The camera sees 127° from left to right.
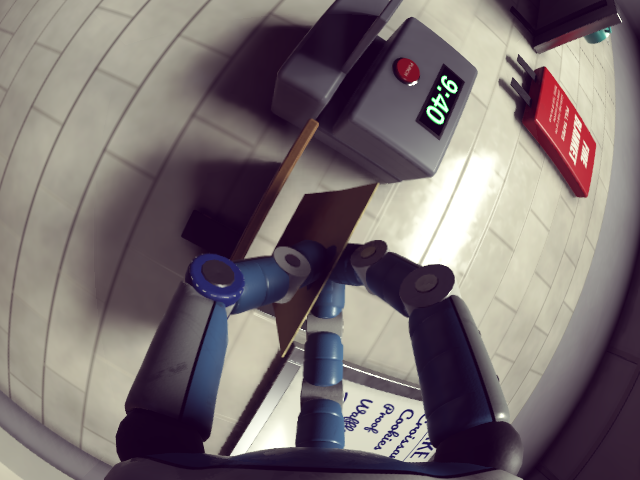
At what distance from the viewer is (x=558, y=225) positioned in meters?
0.52

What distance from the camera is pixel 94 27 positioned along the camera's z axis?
10.73 inches

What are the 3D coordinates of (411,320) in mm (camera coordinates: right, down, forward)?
(25, 22, 75)

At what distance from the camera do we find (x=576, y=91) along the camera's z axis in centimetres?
50.8

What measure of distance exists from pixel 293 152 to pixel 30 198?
0.45m

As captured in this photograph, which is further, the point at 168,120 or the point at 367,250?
the point at 168,120

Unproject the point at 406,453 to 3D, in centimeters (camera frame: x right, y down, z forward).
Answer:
(18.5, 45.8, 48.0)

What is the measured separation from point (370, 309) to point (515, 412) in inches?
24.51

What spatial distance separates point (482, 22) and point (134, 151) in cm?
69.3

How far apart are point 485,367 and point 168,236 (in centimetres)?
38.3

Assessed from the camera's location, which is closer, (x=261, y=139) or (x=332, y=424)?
(x=332, y=424)

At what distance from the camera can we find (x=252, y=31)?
337mm

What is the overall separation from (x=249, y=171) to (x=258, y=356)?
26.4 cm

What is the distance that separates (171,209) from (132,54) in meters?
0.25

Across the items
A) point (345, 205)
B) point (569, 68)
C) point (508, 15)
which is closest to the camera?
point (345, 205)

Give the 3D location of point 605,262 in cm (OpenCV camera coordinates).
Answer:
(94.9, 7.5, 62.0)

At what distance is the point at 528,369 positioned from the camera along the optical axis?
21.83 inches

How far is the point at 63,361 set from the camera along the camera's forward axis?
32.2 centimetres

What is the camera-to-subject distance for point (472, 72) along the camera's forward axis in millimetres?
289

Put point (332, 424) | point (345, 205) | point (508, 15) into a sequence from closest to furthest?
point (332, 424) < point (345, 205) < point (508, 15)

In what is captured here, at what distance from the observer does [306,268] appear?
10.9 centimetres

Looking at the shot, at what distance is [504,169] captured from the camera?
457 mm

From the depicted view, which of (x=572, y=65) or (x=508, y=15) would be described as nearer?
(x=508, y=15)
